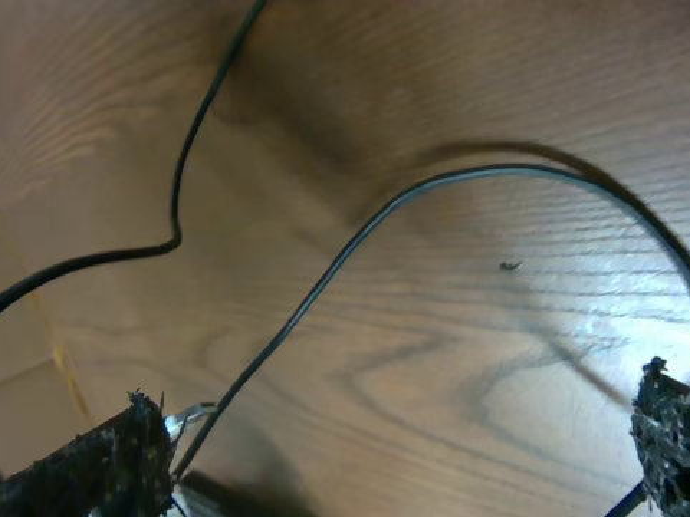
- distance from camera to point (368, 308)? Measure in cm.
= 27.9
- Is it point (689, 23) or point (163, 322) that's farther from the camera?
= point (163, 322)
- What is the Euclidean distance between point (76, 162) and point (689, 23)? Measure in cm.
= 52.6
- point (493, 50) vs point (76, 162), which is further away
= point (76, 162)
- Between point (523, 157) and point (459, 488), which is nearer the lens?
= point (523, 157)
